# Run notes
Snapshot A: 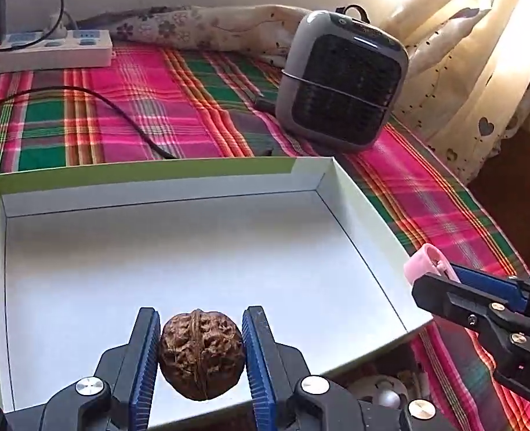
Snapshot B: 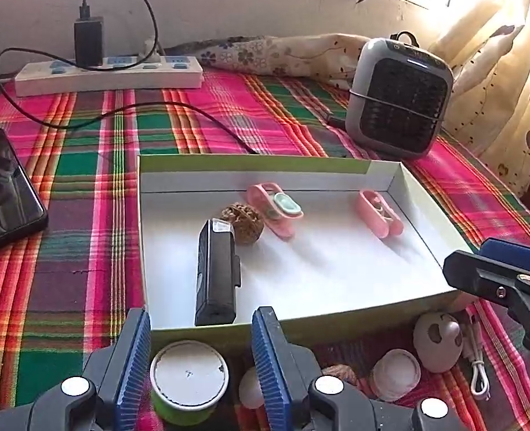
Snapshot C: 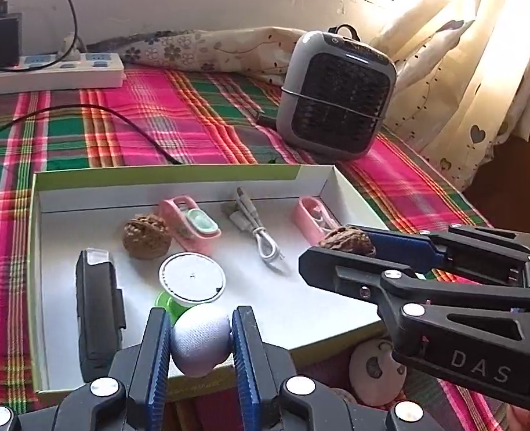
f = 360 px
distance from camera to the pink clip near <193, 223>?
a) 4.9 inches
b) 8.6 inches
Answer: b
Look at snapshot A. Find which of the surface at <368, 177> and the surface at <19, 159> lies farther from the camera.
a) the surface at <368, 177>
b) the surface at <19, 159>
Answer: a
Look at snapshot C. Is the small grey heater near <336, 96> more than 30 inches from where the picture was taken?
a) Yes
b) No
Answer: b
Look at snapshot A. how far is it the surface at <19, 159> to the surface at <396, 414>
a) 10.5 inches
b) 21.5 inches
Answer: a
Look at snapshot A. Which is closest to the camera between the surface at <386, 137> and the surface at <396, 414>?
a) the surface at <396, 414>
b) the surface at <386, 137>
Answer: a
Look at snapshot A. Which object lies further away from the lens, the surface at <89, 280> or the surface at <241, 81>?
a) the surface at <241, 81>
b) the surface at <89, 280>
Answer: a
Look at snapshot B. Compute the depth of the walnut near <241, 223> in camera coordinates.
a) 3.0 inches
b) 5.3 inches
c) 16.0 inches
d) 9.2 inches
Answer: d
